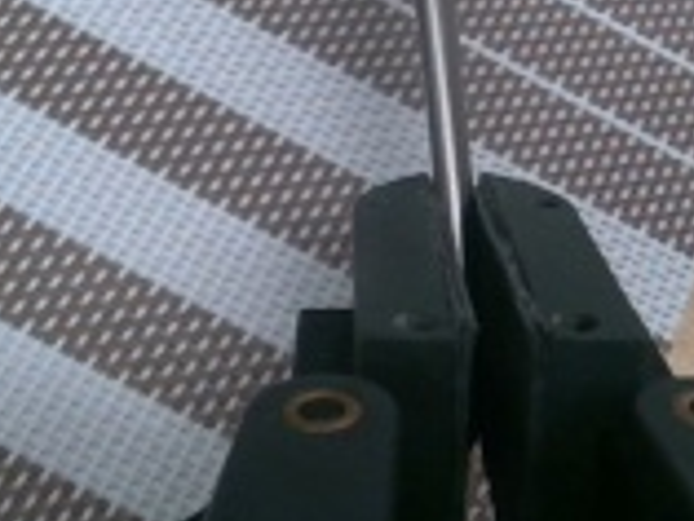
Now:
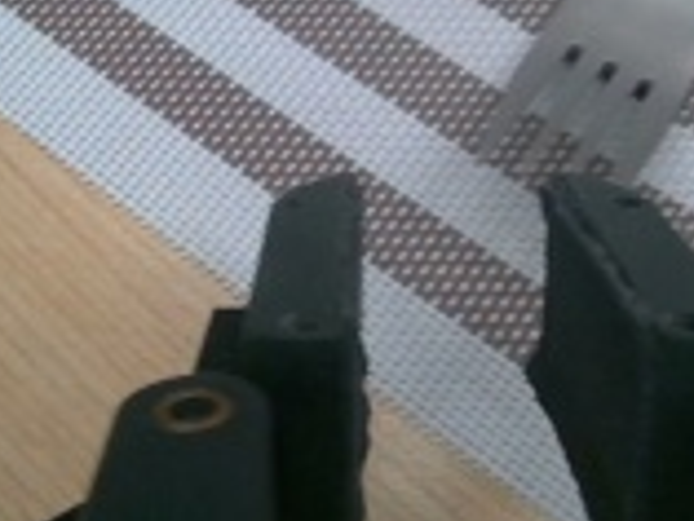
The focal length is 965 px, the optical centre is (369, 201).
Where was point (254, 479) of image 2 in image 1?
on the gripper
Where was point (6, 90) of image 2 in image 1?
out of view
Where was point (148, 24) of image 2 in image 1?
out of view
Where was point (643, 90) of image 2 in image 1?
out of view
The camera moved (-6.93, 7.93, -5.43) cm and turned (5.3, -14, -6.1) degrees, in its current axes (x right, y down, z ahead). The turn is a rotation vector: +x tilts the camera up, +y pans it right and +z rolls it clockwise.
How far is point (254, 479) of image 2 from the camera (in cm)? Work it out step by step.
In image 1: it moves with the camera, so can't triangulate
Depth by eye ≈ 6.2 cm
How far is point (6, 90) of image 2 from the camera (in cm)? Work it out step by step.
In image 1: out of view, so can't triangulate
Depth by eye ≈ 15.1 cm
